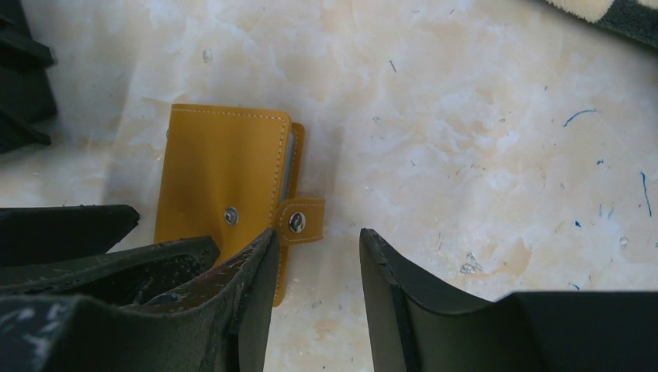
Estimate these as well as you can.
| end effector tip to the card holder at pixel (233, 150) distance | 56mm |
